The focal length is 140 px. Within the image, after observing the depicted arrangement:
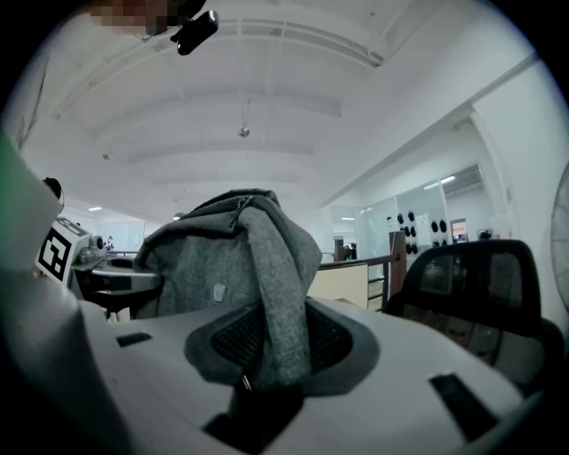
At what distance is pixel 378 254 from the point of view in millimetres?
3574

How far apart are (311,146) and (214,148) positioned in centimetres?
251.4

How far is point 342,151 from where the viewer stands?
2175 millimetres

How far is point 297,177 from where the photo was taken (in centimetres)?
468.6

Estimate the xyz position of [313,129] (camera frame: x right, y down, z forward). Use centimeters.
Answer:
(64.9, -221.8, 267.2)

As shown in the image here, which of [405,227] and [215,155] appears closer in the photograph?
[405,227]

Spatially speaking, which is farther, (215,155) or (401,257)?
(215,155)

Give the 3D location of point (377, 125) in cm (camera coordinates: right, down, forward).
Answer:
(121.2, -133.2, 131.2)

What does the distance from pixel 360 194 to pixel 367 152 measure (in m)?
2.797

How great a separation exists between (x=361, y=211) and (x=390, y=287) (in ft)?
11.475

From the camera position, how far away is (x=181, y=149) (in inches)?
109.39

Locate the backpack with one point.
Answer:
(225, 258)

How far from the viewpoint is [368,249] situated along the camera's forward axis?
394.4 centimetres

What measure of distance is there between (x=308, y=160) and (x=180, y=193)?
5219 millimetres

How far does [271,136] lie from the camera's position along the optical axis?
288.3 cm

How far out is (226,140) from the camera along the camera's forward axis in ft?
9.478

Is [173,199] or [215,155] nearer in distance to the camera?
[215,155]

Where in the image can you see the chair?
(482,285)

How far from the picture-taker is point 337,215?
434.5cm
